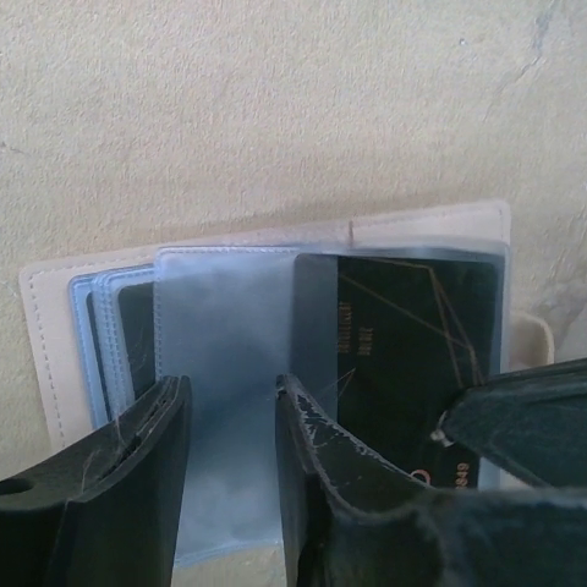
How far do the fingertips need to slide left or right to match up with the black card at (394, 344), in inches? 1.8 inches to the right.
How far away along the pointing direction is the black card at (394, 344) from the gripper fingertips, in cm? 1.0 centimetres.
